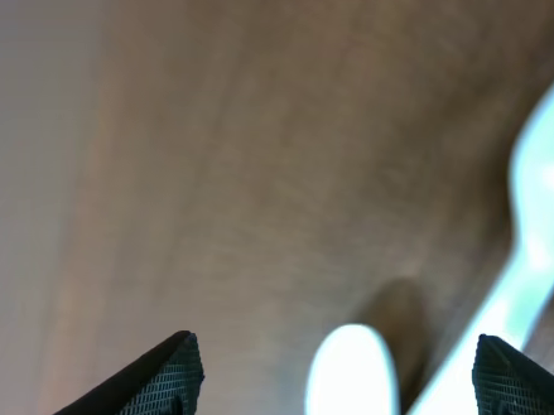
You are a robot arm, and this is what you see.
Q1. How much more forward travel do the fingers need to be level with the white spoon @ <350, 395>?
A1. 3.0 centimetres

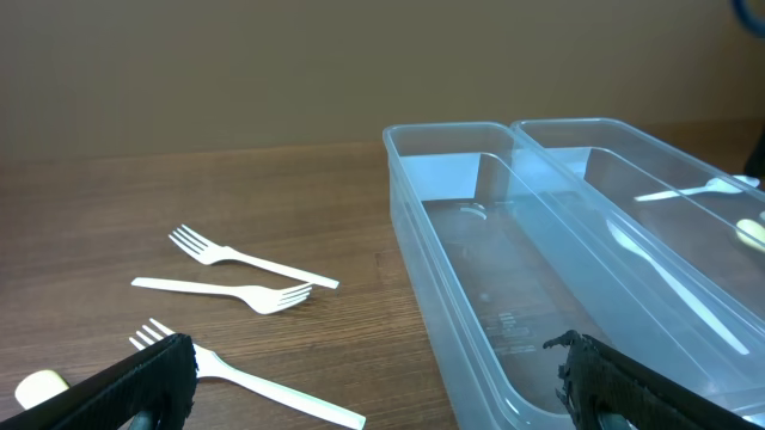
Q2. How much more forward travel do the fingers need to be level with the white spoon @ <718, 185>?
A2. 22.6 centimetres

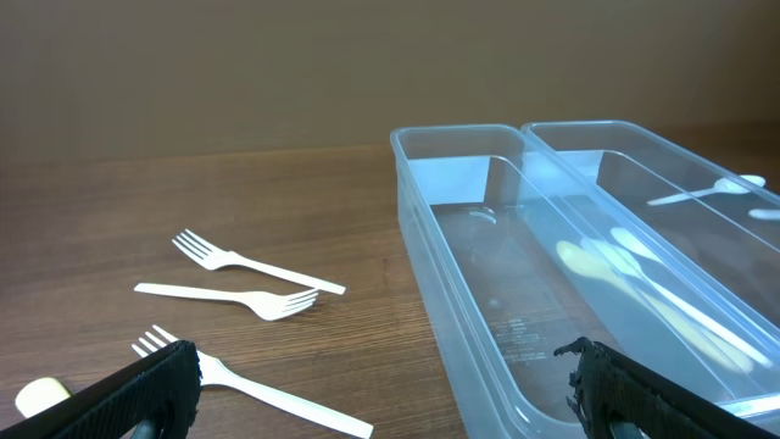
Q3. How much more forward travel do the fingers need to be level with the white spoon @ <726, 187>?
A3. 23.1 centimetres

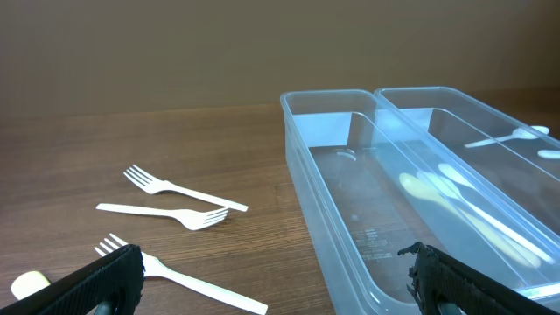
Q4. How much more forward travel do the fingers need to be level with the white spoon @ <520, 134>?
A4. 23.3 centimetres

